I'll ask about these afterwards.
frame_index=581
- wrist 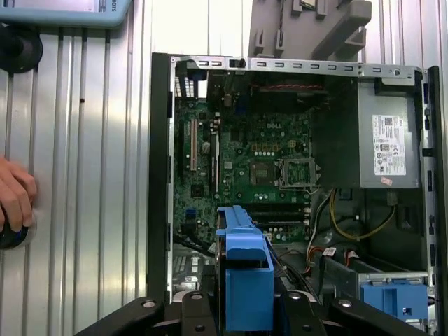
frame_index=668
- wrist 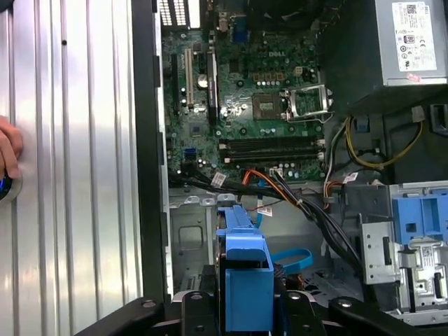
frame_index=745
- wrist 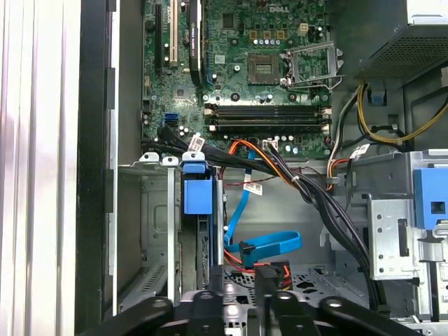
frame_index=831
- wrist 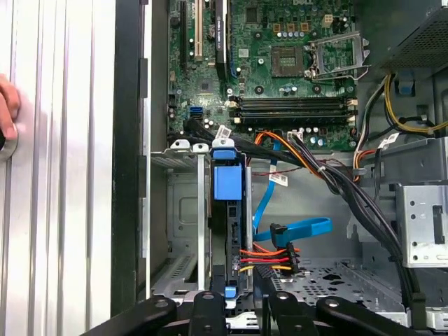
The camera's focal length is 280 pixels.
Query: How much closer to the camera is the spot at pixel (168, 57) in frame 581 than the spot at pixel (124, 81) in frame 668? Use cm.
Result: 11.6 cm
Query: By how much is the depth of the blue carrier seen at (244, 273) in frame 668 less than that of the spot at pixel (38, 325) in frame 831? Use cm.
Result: 24.7 cm
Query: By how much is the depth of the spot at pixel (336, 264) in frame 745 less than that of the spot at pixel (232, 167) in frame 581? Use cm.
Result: 12.4 cm
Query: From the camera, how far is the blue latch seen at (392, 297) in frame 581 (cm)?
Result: ~33.1 cm
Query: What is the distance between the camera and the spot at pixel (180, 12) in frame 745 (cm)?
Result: ~36.6 cm
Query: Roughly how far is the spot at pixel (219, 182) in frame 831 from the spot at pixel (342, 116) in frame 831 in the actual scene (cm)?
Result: ~20.1 cm
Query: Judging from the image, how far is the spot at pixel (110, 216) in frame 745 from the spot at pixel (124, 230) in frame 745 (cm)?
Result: ~9.3 cm
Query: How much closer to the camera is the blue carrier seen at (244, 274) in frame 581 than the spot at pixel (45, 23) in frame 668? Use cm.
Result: 31.5 cm
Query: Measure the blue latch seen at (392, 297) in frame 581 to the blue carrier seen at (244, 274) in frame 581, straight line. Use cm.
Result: ~30.5 cm
